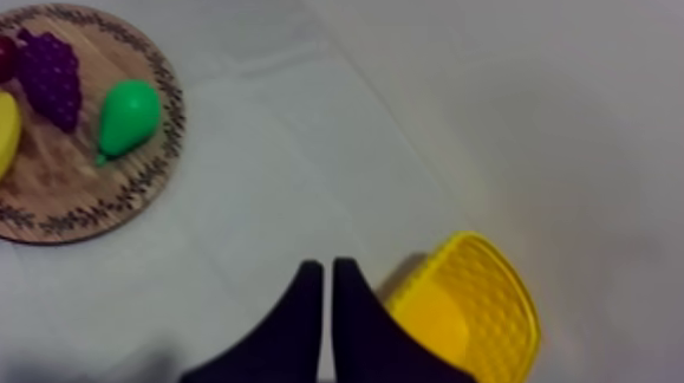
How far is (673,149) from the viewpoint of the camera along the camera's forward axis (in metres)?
0.46

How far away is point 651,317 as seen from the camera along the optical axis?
1.775 ft

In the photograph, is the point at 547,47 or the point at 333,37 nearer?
the point at 547,47

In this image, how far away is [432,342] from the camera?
524 mm

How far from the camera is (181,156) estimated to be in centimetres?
46.4

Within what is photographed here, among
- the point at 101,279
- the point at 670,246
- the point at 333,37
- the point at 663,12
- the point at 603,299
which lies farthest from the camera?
the point at 333,37

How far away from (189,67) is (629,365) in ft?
2.51

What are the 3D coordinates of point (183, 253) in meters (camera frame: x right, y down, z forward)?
(-0.152, 0.060, 0.421)

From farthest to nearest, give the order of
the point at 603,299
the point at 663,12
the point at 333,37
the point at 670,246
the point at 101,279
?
1. the point at 333,37
2. the point at 603,299
3. the point at 670,246
4. the point at 663,12
5. the point at 101,279

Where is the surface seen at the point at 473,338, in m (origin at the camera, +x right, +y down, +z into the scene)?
(0.167, 0.188, 0.548)

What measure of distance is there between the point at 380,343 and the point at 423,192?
1.843ft

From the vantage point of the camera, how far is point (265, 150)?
0.53 meters

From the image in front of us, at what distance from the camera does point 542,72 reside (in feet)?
1.74

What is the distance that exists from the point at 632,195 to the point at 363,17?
457mm

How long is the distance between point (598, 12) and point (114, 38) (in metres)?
0.58

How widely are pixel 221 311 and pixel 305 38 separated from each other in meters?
0.42

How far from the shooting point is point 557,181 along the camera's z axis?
57.0 centimetres

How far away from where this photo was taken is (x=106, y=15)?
48.0 centimetres

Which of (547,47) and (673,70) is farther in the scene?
(547,47)

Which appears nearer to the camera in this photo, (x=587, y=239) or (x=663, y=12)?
(x=663, y=12)

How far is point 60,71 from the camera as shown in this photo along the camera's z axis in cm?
38.3

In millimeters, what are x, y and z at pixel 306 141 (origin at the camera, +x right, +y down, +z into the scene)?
(-44, -62, 563)

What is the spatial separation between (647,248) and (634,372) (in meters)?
0.22
